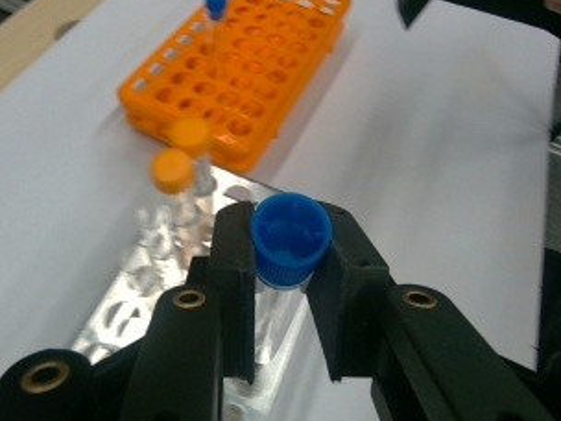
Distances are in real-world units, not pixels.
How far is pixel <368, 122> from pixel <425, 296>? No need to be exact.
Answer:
13 inches
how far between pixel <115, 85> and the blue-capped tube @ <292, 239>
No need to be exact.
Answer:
14 inches
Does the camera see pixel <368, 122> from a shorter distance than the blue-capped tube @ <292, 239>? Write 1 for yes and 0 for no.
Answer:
0
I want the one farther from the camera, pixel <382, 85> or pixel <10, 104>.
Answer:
Pixel <382, 85>
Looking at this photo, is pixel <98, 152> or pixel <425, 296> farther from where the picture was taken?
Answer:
Pixel <98, 152>
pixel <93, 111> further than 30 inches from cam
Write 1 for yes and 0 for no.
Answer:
0
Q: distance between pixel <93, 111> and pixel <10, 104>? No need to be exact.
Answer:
3 inches
